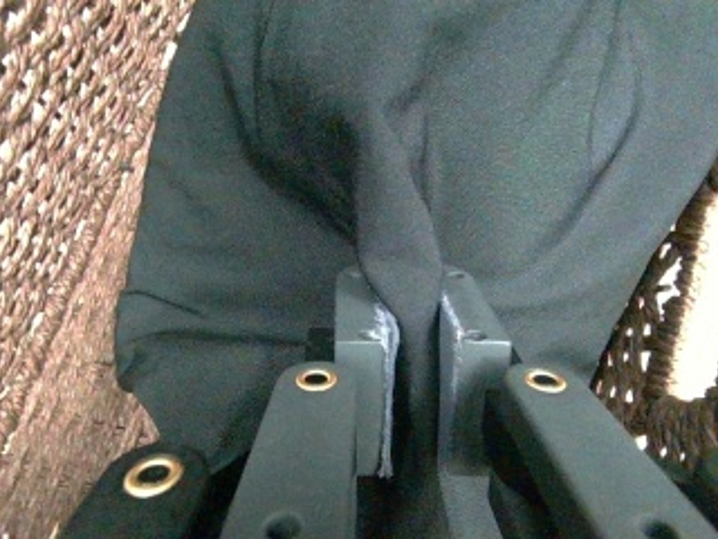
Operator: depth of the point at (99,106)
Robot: Estimated at 22.0 centimetres.
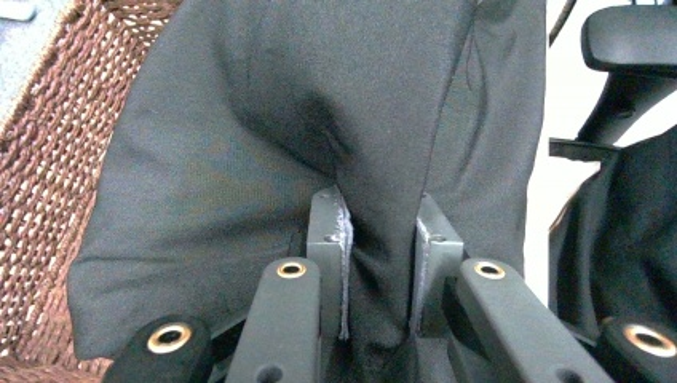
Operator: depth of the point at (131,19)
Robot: Estimated at 39.4 centimetres.
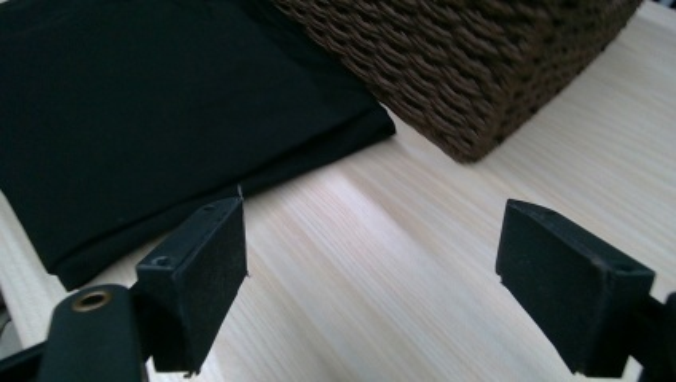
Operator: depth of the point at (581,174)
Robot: Estimated at 22.9 centimetres.
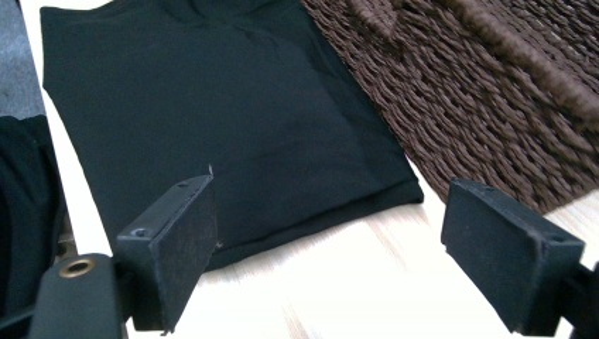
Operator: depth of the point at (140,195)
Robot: Estimated at 19.2 centimetres.
